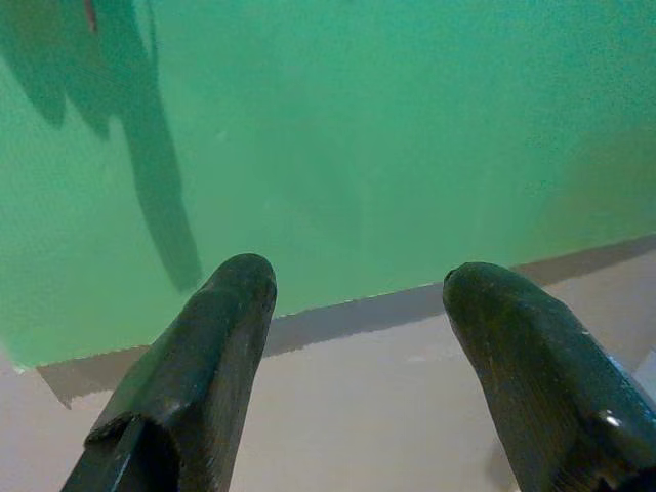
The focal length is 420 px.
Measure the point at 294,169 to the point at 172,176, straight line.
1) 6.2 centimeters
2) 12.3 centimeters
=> 1
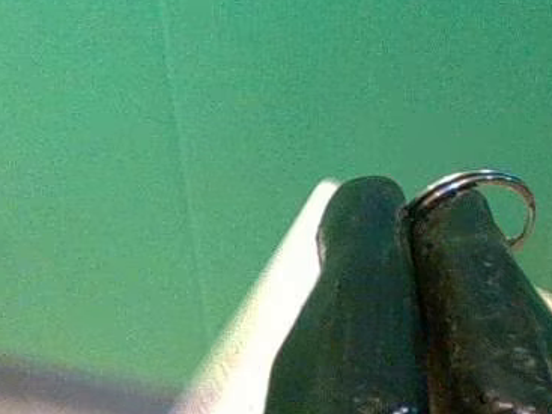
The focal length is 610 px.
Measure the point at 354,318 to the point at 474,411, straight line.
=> 1.4 centimeters.
